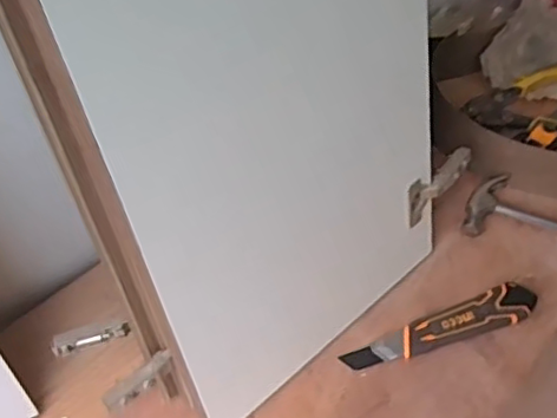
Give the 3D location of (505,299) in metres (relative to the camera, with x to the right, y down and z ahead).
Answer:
(0.254, 0.101, 0.779)

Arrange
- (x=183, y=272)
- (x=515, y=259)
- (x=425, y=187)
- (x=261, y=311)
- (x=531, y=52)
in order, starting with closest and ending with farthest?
1. (x=183, y=272)
2. (x=261, y=311)
3. (x=425, y=187)
4. (x=515, y=259)
5. (x=531, y=52)

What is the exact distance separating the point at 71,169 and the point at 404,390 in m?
0.419

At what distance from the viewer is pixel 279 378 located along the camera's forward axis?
0.731 m

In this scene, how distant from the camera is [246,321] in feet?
2.213

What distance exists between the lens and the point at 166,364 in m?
0.647

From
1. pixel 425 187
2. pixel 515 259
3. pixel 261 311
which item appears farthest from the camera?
pixel 515 259

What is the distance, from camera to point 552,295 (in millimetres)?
798

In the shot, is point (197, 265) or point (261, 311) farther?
point (261, 311)

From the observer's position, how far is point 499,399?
72.8 cm

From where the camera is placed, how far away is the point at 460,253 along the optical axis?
84.6 centimetres

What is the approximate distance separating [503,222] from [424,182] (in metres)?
0.168

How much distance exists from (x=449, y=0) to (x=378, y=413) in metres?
0.693

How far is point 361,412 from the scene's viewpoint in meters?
0.719

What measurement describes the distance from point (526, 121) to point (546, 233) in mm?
183

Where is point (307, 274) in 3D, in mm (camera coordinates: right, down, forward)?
(30, 67, 718)

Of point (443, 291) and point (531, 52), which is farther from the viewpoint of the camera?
point (531, 52)

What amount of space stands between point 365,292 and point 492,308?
142 mm

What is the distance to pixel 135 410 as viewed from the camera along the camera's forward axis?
72.1cm

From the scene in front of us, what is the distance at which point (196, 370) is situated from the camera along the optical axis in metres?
0.627

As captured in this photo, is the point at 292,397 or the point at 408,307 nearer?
the point at 292,397

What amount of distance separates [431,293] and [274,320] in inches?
8.42

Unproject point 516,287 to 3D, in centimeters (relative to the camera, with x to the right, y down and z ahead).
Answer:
(26.9, 8.9, 78.7)
